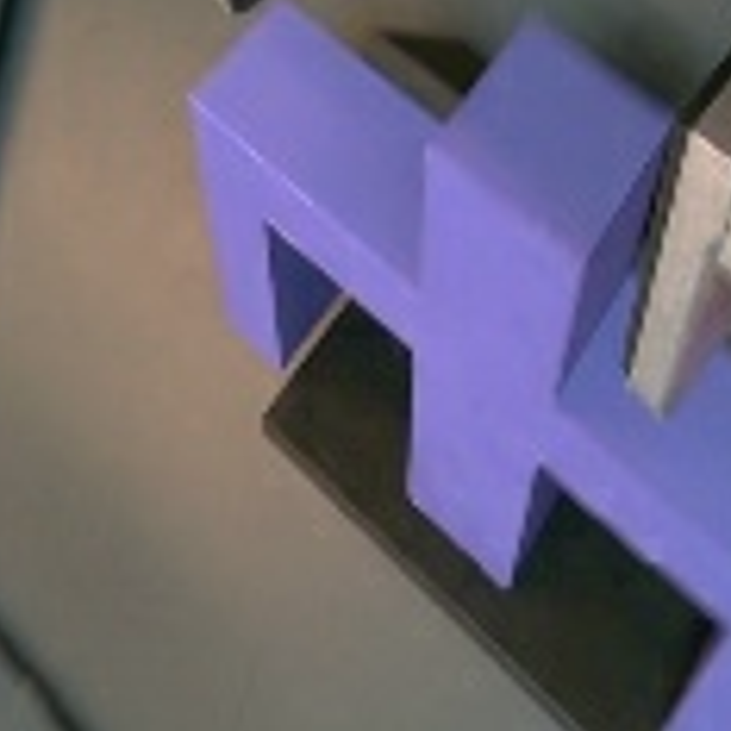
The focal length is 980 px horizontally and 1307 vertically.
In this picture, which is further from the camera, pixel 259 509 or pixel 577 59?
pixel 259 509

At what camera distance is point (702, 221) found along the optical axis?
0.12m

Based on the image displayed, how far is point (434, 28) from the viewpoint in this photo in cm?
25.8

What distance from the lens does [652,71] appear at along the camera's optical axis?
0.763ft

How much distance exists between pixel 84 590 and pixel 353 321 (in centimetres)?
14.6

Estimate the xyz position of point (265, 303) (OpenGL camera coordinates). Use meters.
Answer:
(-0.024, 0.012, -0.242)

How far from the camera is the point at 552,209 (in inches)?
6.12

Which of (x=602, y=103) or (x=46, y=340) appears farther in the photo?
(x=46, y=340)

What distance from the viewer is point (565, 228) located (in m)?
0.15

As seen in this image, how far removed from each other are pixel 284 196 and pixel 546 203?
0.07 m

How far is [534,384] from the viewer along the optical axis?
0.585 feet

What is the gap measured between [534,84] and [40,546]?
0.843 feet

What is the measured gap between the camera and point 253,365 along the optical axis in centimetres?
30.2

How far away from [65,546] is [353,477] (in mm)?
150

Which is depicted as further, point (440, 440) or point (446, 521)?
point (446, 521)

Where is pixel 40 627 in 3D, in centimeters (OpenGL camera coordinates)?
(-12.0, -7.3, -36.5)

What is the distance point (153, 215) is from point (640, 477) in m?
0.19

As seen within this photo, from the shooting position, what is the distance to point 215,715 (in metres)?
0.33

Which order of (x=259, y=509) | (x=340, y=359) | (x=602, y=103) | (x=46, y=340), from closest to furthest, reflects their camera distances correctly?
(x=602, y=103)
(x=340, y=359)
(x=259, y=509)
(x=46, y=340)

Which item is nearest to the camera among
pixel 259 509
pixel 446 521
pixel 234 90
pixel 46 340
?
pixel 234 90

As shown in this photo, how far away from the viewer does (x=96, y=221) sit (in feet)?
1.06

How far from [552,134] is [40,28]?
221 millimetres

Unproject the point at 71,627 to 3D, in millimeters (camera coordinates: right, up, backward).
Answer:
(-106, -71, -358)
